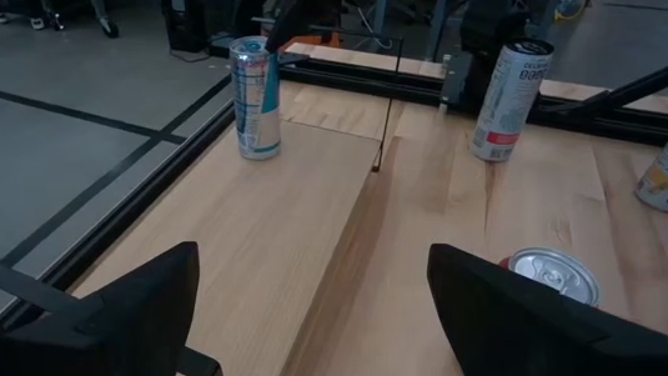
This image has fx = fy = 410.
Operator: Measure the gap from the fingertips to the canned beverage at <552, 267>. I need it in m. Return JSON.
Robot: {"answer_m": 0.237}
